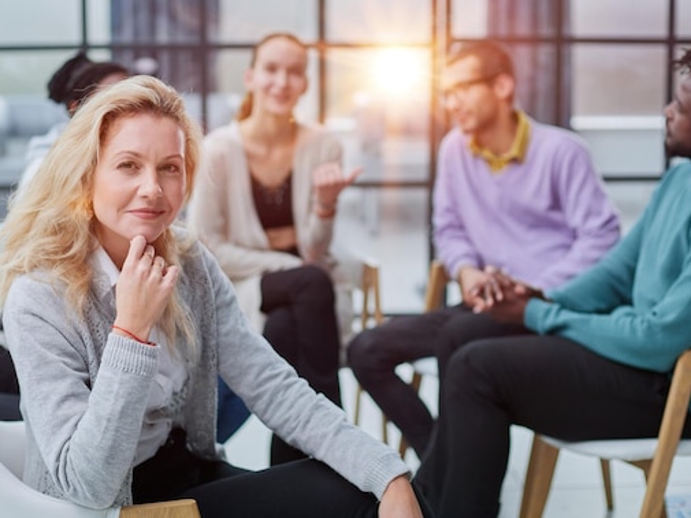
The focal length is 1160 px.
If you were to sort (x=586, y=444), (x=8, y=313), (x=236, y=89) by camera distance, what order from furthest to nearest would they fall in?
(x=236, y=89) > (x=586, y=444) > (x=8, y=313)

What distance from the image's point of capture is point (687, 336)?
2302mm

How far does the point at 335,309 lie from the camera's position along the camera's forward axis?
3254mm

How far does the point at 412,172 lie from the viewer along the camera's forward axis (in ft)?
15.4

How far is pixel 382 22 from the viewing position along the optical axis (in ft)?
15.0

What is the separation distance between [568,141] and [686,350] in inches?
44.4

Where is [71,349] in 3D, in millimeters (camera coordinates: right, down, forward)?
(-374, 123, 1582)

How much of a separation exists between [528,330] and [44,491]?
1.53 meters

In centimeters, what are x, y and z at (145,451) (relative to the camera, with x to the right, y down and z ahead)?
(-30, 29, 174)

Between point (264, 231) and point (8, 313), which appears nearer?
point (8, 313)

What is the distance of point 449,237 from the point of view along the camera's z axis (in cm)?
339

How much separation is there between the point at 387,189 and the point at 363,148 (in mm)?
209

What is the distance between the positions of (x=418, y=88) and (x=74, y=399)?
10.7ft

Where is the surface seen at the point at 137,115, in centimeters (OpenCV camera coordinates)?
(-30, -21, 168)

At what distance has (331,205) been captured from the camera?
126 inches

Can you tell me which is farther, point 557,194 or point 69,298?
point 557,194

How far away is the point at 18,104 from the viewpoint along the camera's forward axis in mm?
4553

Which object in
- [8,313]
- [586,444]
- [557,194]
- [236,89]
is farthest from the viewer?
[236,89]

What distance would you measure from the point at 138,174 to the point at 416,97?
120 inches

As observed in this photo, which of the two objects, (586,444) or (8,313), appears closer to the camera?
(8,313)

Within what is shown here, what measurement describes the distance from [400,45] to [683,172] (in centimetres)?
214

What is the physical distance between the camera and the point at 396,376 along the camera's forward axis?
3018 mm

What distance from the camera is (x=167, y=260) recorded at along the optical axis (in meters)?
1.78
